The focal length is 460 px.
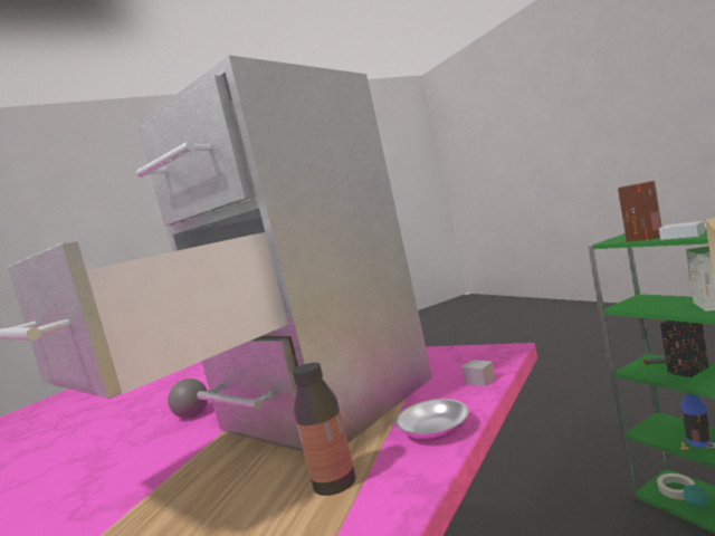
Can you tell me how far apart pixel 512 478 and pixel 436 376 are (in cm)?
135.0

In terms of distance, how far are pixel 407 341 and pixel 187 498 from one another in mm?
349

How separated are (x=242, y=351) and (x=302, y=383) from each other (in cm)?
15.4

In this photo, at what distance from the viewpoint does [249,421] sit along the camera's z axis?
2.045 feet

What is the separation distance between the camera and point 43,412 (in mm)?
1049

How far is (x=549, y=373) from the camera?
2.682m

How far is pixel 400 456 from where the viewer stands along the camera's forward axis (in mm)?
519

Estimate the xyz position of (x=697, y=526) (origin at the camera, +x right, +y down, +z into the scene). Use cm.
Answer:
(102.2, 77.7, 138.3)

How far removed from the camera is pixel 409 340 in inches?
27.19

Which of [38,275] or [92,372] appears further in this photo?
[38,275]

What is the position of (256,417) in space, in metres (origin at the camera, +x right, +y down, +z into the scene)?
(-0.134, 0.198, 0.610)

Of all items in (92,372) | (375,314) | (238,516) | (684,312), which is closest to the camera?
(92,372)

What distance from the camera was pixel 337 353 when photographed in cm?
57.8

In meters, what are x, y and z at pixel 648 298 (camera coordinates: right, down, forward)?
(0.948, 0.100, 1.499)

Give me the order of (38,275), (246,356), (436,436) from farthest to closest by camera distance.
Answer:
(246,356)
(436,436)
(38,275)

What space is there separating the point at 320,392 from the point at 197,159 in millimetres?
318

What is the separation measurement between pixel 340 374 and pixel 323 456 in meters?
0.124

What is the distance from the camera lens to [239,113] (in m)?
0.510

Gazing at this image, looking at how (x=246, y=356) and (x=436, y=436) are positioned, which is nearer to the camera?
(x=436, y=436)

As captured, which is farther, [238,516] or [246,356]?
[246,356]

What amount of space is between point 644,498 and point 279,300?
1.607 metres

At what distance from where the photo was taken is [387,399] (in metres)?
0.639

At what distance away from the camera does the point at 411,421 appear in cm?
57.9
